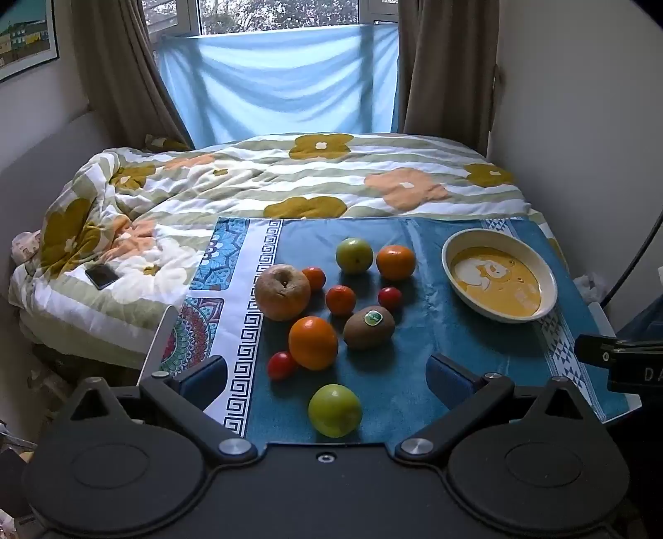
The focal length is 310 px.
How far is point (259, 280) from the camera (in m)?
0.376
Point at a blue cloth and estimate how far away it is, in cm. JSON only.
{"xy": [394, 372], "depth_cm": 34.7}
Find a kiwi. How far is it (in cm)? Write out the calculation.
Location: (369, 328)
Opposite edges: (343, 335), (394, 320)
Size in the image = √((394 - 343)² + (335 - 320)²) = 53 px
True size ≈ 6.4 cm
Distance from the camera = focal length · true size / size in the image = 310 · 6.4 / 53 = 37.4 cm
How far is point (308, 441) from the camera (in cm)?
29.2
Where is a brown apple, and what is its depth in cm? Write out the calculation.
Location: (281, 291)
Opposite edges: (282, 264), (282, 321)
Size in the image = 321 - 264 = 57 px
True size ≈ 7.2 cm
Distance from the camera = focal length · true size / size in the image = 310 · 7.2 / 57 = 39.2 cm
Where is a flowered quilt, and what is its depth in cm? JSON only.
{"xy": [290, 177], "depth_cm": 108.7}
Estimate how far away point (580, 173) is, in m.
0.773
